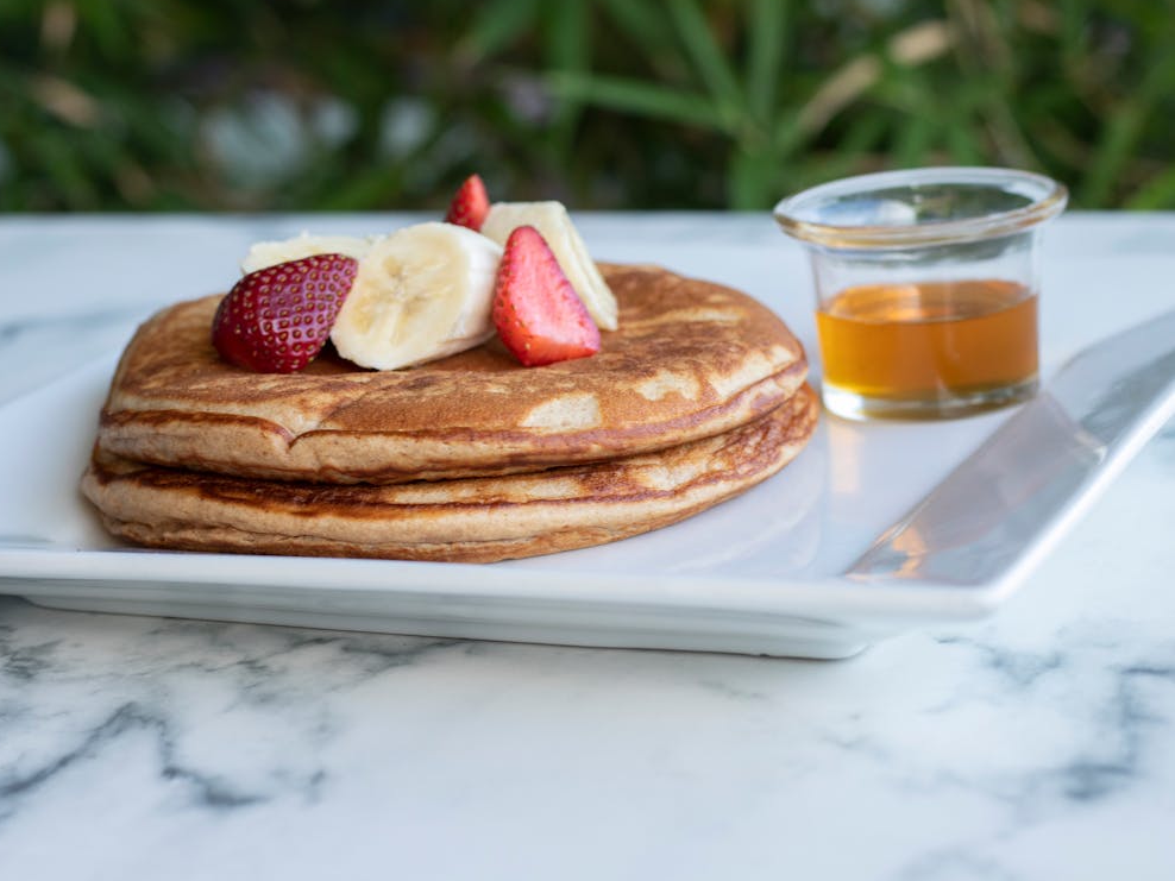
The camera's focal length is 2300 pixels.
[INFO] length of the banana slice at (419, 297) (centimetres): 4.1
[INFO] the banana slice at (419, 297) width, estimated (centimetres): 2.9
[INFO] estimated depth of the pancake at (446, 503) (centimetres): 43.8
